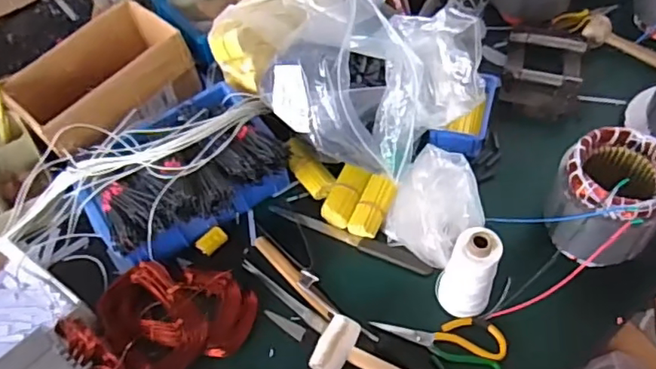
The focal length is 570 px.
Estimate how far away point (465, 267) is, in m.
0.73
